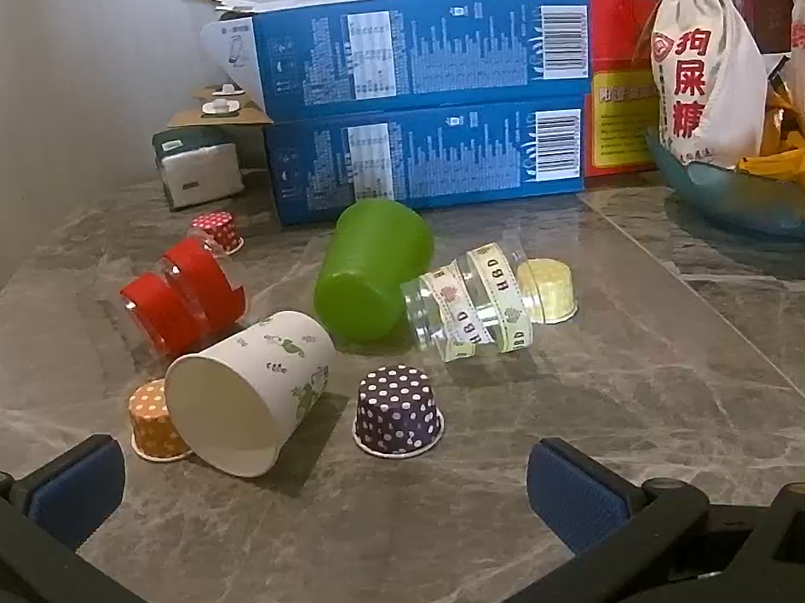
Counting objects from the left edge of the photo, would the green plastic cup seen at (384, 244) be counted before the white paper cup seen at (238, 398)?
no

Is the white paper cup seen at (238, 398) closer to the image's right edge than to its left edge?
no

